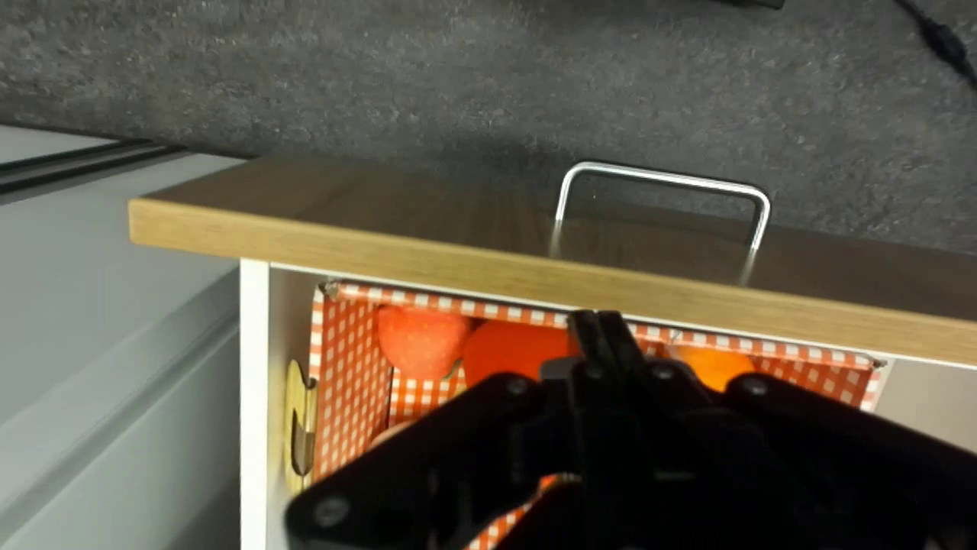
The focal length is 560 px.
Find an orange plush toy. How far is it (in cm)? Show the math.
Pixel: (422, 334)
Edges: (378, 338), (462, 349)
Size in pixels = sqrt((462 - 378)^2 + (349 - 338)^2) = 85 px
True size ≈ 4.8 cm
Distance = focal length * true size / size in pixels = 560 * 4.8 / 85 = 31.6 cm
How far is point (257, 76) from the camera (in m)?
1.03
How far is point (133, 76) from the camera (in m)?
1.04
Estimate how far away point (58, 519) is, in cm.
33.2
